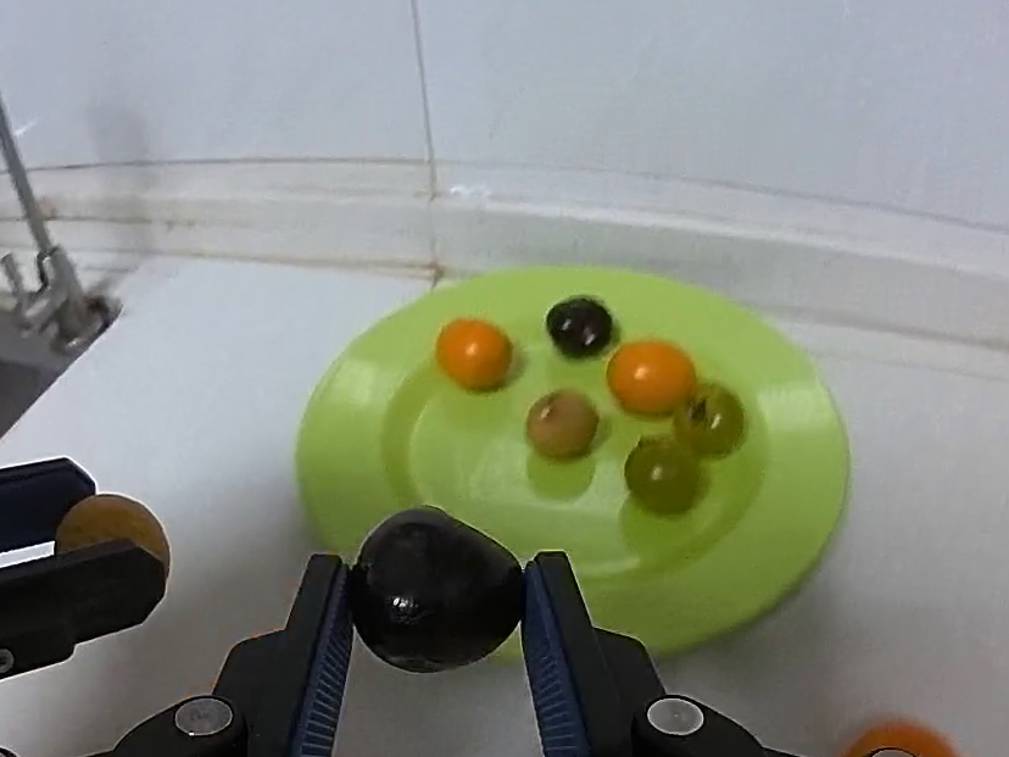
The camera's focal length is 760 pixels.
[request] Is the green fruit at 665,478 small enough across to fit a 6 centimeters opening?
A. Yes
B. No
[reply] A
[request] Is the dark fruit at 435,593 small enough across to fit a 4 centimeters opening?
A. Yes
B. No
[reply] A
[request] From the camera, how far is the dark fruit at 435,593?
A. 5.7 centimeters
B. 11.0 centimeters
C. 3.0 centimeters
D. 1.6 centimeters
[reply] B
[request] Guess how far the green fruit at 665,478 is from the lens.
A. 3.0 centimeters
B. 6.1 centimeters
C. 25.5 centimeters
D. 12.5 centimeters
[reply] C
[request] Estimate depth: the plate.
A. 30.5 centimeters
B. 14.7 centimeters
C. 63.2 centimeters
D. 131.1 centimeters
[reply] A
